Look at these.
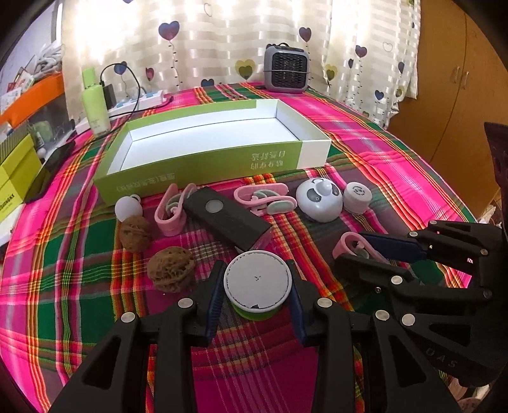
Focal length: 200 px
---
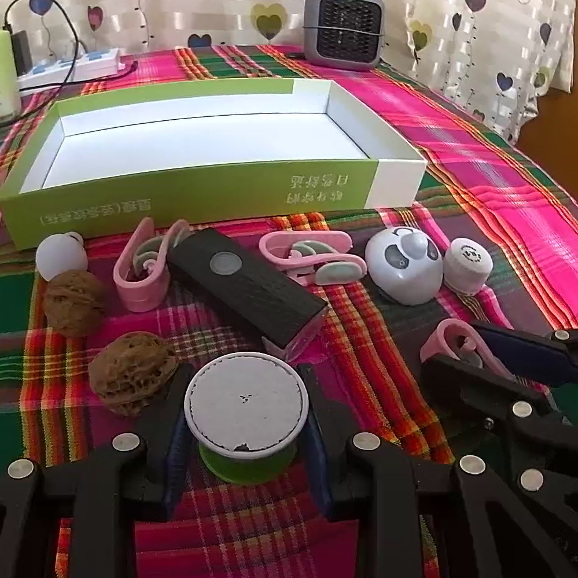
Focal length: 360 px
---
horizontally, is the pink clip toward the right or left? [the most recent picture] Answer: Left.
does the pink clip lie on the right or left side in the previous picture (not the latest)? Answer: Left.
